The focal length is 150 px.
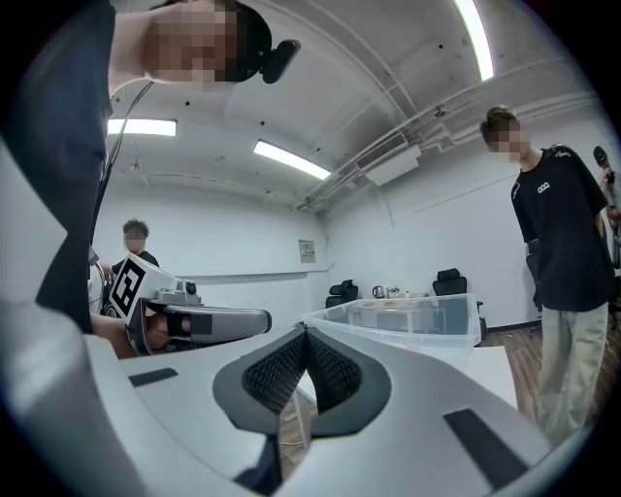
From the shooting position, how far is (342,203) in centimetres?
349.7

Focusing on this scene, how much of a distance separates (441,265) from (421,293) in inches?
22.18

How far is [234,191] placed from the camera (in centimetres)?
258.7

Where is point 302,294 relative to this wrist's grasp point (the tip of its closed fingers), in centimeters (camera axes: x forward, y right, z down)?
(305.1, -12.8, 90.2)

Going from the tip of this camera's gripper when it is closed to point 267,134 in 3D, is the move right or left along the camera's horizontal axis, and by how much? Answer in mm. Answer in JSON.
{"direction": "left", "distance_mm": 615}

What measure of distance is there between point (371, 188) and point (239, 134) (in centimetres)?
269.2

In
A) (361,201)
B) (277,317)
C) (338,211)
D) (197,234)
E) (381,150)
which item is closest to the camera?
(381,150)

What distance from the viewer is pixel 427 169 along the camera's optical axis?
2.015m

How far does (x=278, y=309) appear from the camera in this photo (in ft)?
9.127

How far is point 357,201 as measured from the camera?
10.419 ft

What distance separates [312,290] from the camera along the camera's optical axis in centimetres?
334.9

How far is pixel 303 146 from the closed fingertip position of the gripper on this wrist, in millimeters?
2761

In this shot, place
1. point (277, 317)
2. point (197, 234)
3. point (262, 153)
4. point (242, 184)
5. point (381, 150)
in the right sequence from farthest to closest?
point (277, 317) → point (242, 184) → point (197, 234) → point (381, 150) → point (262, 153)

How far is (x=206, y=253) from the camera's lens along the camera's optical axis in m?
2.178

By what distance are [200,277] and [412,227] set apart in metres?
3.734

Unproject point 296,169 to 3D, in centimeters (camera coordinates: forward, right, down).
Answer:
(263.7, -23.2, -159.6)

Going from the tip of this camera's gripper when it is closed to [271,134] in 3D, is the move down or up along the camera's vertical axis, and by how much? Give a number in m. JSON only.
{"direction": "up", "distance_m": 1.835}

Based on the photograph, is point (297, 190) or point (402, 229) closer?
point (402, 229)

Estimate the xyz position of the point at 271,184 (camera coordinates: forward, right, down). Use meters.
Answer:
(2.762, -0.748, -1.338)

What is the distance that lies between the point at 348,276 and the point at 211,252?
283.1 cm

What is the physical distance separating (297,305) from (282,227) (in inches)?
67.52

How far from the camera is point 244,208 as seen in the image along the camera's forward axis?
2.725 m

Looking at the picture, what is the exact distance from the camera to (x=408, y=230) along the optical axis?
7.671 ft

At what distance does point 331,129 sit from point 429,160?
6.092ft

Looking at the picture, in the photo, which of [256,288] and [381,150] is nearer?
[381,150]

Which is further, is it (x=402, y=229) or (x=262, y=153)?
(x=402, y=229)

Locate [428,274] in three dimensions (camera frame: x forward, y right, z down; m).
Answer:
(2.027, 1.992, 0.380)
